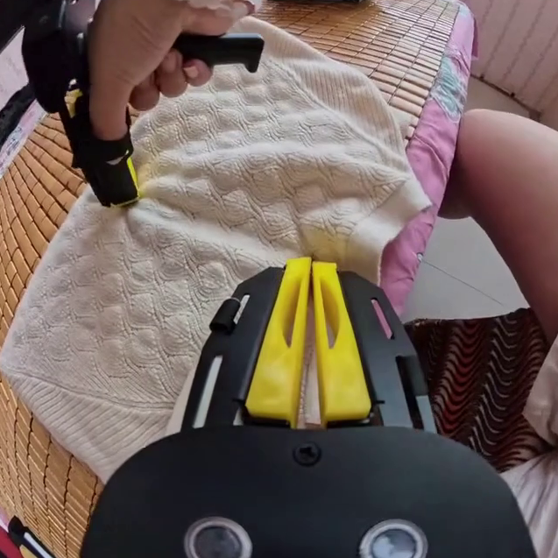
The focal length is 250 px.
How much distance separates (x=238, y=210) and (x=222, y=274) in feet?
0.173

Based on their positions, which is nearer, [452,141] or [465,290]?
[452,141]

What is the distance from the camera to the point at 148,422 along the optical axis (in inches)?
6.24

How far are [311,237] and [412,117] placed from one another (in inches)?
8.11

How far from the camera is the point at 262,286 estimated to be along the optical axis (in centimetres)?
10.4

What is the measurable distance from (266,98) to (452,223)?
0.842 m

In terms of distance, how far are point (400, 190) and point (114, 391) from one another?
0.286m

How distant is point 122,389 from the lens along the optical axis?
0.165 metres

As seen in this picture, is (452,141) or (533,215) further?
(452,141)

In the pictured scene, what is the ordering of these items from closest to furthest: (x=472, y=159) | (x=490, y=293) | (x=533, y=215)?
(x=533, y=215)
(x=472, y=159)
(x=490, y=293)

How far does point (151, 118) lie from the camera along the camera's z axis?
21.5cm

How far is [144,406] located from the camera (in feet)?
0.528

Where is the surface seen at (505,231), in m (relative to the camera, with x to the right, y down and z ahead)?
(0.251, -0.049, 0.196)

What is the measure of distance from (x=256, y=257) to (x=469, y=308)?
2.678ft

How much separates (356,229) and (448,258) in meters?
0.757

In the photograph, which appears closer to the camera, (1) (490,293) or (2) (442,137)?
(2) (442,137)

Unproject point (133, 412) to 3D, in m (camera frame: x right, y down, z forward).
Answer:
(-0.116, 0.103, 0.161)

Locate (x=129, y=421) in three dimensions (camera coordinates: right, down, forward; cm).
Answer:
(-12.1, 11.3, 16.0)

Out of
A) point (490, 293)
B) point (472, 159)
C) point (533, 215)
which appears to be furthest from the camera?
point (490, 293)

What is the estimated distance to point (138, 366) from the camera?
6.60 inches

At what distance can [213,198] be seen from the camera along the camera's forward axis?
196mm

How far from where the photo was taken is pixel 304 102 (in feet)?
0.710

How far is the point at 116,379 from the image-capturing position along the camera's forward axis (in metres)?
0.168
